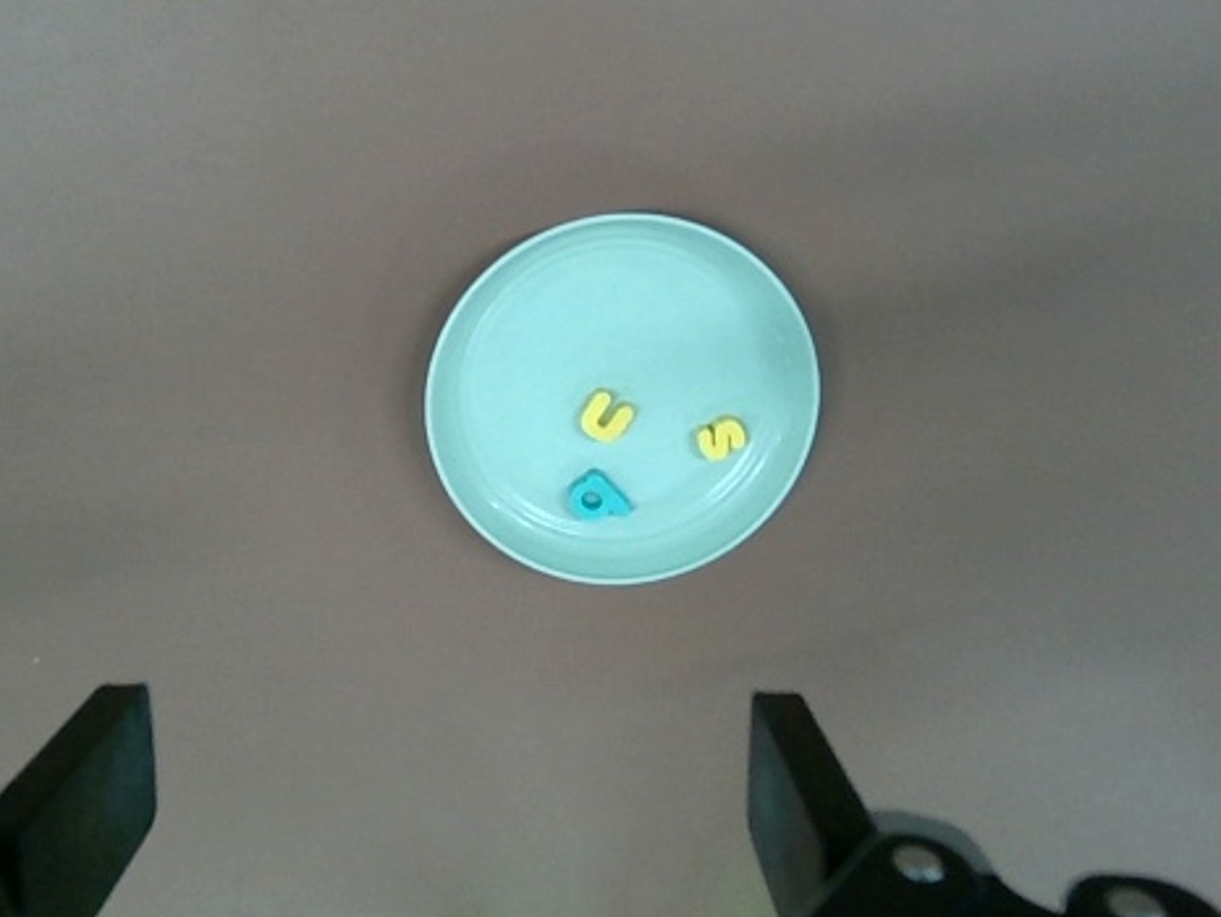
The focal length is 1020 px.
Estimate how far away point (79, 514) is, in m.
0.542
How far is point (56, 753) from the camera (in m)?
0.127
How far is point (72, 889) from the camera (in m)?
0.122
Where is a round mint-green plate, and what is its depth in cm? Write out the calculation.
Position in the image: (653, 313)
Edge pixels: (425, 399), (818, 399)
Apparent size = 818 - 425 = 393 px
Physical size ≈ 19.7 cm
Depth = focal length · physical size / apparent size = 1020 · 19.7 / 393 = 51.1 cm
